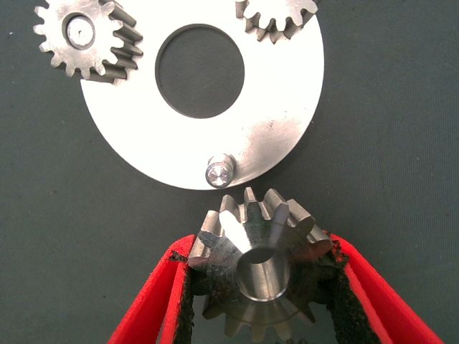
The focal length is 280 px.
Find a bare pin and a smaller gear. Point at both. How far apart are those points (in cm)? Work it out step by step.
Bare pin: pixel (217, 172), depth ≈ 14.5 cm
Smaller gear: pixel (261, 271), depth ≈ 8.0 cm
Gap in the image plane ≈ 3.2 cm
Depth gap = 14.5 − 8.0 = 6.5 cm
Total distance = √(gap in the image plane² + depth gap²) = √(3.2² + 6.5²) = 7.2 cm
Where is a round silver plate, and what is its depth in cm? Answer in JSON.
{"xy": [280, 107], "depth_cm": 16.0}
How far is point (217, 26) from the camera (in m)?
0.150
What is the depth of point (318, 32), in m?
0.149
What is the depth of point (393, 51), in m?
0.157
